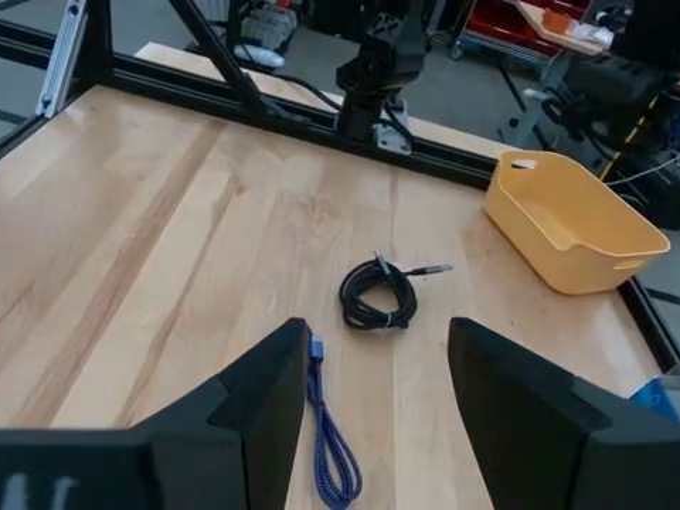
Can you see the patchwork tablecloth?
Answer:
Nope.
Point to any bin. If something is missing from the image, reply 'None'.
Answer:
[573, 223]
distance from camera to the surface at [556, 231]?
Answer:
0.621 meters.
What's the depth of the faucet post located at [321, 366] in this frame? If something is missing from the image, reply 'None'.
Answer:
None
